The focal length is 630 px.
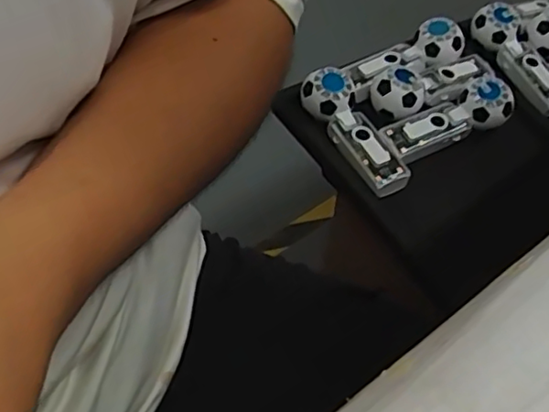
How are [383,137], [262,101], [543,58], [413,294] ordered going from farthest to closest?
1. [543,58]
2. [383,137]
3. [413,294]
4. [262,101]

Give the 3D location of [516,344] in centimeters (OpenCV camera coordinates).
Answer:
(8.3, 4.8, 21.3)

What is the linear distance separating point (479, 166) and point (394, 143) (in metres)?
0.12

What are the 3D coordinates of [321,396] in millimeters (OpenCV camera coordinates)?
(40, 161, 535)

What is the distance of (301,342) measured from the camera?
543mm

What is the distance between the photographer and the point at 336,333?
1.718ft

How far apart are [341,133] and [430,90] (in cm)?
13.9

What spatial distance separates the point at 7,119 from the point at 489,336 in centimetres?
18.7

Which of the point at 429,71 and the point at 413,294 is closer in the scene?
the point at 413,294

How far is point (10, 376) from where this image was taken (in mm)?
164

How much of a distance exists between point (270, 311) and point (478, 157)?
13.15 inches

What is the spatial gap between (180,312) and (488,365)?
0.702 ft

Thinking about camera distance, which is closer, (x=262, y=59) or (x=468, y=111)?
(x=262, y=59)

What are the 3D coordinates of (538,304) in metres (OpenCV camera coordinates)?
(0.096, 0.036, 0.224)

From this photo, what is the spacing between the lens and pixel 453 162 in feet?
2.47

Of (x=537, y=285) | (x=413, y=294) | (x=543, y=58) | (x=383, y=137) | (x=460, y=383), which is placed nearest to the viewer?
(x=460, y=383)

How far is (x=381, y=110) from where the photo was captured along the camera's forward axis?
0.73 metres

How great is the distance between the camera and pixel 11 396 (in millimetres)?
165

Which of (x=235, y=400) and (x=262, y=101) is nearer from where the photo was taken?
(x=262, y=101)

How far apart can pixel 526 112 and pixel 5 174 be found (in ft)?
2.14

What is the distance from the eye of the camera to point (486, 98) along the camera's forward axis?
0.72 metres

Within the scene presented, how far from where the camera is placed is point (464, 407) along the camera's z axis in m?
0.20

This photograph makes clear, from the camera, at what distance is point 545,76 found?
31.38 inches
